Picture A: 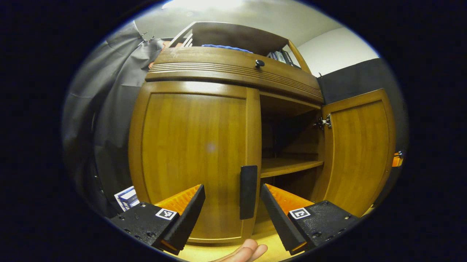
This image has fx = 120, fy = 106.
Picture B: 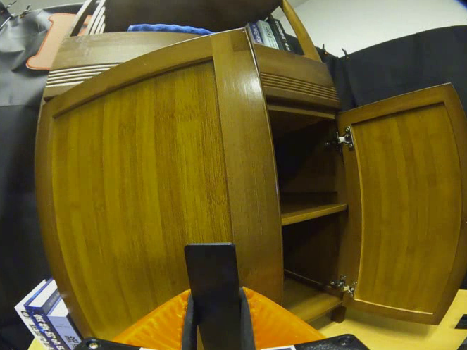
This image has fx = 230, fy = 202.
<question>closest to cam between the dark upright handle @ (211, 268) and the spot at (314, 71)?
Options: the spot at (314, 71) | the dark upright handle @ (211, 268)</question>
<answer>the dark upright handle @ (211, 268)</answer>
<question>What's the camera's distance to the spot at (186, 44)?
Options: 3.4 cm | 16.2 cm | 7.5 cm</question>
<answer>16.2 cm</answer>
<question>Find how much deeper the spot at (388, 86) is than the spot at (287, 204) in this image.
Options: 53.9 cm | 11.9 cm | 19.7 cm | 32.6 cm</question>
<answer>53.9 cm</answer>
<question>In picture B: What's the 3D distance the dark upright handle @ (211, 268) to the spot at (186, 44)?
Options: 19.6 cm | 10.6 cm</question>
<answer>19.6 cm</answer>
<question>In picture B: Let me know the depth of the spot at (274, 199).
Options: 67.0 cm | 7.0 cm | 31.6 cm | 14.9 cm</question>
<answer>14.9 cm</answer>
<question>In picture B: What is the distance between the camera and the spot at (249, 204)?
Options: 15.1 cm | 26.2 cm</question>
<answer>15.1 cm</answer>
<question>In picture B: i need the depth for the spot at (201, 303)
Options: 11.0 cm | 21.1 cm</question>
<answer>11.0 cm</answer>
